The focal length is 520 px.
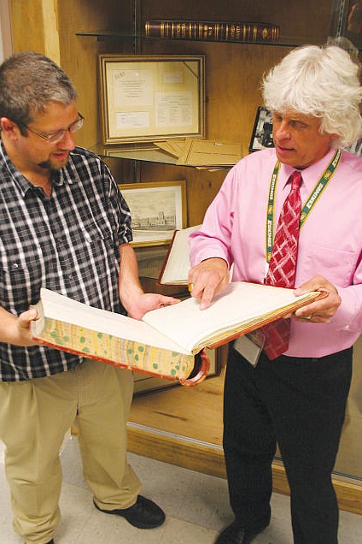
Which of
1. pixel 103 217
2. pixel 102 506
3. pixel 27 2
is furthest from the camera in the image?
pixel 27 2

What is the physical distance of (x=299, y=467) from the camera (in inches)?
58.3

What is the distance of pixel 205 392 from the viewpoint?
7.70ft

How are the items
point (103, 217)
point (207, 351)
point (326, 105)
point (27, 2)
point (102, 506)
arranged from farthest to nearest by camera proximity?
1. point (27, 2)
2. point (207, 351)
3. point (102, 506)
4. point (103, 217)
5. point (326, 105)

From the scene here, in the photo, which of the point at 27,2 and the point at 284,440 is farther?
the point at 27,2

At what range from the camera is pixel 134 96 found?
1982 mm

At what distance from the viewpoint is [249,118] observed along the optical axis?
2041 mm

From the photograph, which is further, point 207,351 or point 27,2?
point 27,2

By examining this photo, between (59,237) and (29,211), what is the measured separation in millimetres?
106

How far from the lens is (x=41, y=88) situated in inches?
46.7

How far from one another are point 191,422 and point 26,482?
0.78 metres

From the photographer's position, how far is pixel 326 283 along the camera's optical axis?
1.16m

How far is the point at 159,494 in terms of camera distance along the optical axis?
6.67 feet

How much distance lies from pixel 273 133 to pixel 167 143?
2.69ft

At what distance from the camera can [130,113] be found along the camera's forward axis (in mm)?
1996

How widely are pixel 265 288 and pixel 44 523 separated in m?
1.12

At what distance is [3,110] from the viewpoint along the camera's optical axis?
1.21 m

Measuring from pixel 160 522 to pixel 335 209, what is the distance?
133cm

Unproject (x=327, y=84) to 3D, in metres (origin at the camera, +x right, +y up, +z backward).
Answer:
(0.32, 0.41, -1.14)

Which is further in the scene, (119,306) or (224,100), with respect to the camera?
(224,100)

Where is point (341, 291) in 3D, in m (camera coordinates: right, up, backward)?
(0.37, -0.04, -1.19)

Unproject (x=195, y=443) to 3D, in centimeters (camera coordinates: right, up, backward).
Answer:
(6, -69, -209)

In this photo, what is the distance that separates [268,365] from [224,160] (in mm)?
803
